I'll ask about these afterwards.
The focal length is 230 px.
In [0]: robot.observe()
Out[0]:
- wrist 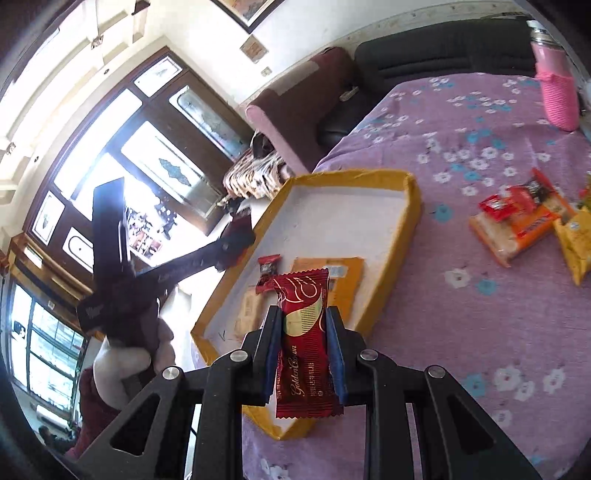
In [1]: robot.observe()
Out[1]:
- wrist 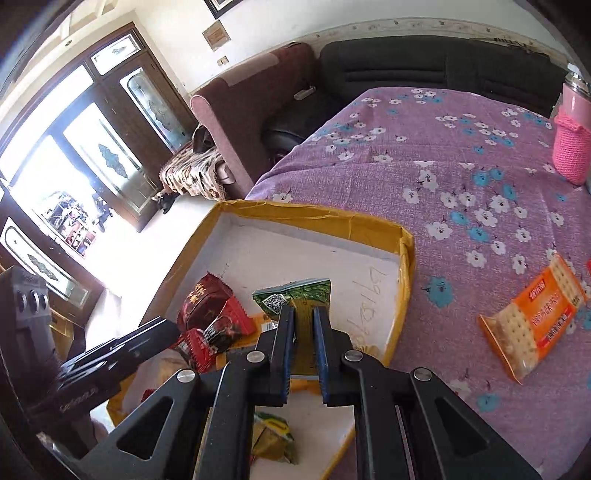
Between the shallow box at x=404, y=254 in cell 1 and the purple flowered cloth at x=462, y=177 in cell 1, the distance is 14.4 cm.
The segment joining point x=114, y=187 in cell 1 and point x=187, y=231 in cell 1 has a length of 140.6 cm.
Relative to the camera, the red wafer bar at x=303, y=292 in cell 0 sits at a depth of 12.3 cm.
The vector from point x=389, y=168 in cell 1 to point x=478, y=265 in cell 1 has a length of 14.7 cm.
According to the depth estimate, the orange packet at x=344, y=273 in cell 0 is 24.4 cm from the camera.
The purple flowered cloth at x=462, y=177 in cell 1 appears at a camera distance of 19.7 cm.
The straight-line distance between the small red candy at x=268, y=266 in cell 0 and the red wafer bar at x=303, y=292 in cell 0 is 20.8 cm.
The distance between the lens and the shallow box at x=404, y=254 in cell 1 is 15.0 cm.
